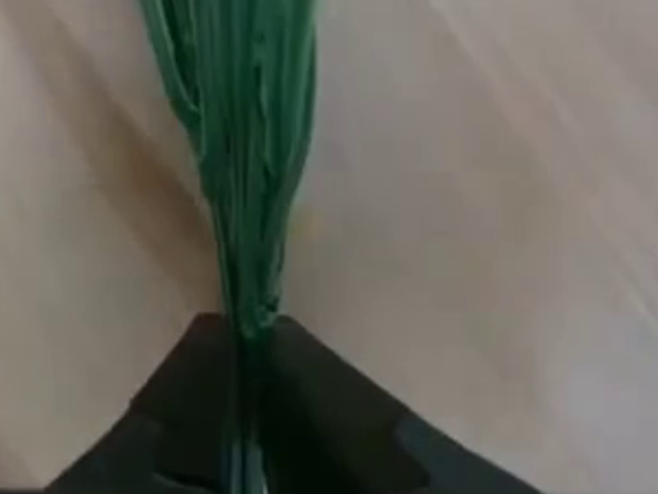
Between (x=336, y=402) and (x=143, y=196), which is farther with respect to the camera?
(x=143, y=196)

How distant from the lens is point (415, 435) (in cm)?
7.2

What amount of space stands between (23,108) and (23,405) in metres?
0.046

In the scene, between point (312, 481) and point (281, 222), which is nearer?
point (312, 481)

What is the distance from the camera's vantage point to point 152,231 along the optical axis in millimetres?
105

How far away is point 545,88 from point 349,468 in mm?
71

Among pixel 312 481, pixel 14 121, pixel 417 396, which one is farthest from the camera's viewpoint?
pixel 417 396

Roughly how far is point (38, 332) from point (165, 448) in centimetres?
5.0

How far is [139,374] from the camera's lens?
0.353ft

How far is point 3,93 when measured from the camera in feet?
0.317

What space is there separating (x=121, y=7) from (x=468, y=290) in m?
0.068

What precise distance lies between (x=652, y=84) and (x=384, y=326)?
54 millimetres

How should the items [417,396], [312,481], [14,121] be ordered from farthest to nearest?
[417,396]
[14,121]
[312,481]

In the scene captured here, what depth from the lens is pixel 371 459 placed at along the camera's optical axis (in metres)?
0.067

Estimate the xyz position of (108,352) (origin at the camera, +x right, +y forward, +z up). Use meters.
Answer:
(-0.034, 0.106, -0.016)

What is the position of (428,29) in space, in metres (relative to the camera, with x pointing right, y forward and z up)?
(0.014, 0.109, 0.032)

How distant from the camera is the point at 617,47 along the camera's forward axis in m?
0.116

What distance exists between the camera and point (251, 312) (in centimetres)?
10.4

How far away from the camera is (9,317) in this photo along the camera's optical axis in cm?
10.2

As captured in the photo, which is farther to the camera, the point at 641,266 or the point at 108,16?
the point at 641,266

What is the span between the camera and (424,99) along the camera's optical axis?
110mm

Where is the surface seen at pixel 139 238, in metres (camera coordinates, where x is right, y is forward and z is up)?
(-0.029, 0.104, 0.001)

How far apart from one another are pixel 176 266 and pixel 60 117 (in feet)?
0.093
